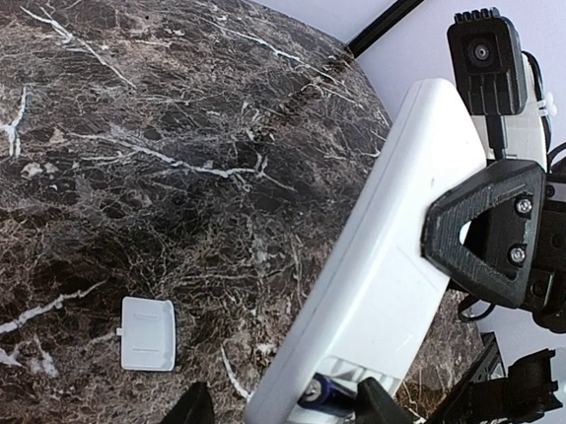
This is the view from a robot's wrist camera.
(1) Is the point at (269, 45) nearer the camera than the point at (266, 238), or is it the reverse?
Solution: The point at (266, 238)
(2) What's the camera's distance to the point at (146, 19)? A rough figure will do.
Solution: 13 inches
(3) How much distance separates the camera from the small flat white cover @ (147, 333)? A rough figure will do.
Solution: 8 inches
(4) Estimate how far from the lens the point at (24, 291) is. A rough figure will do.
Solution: 6 inches
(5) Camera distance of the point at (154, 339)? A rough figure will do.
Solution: 8 inches
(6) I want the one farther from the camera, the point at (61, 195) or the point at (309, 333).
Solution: The point at (61, 195)
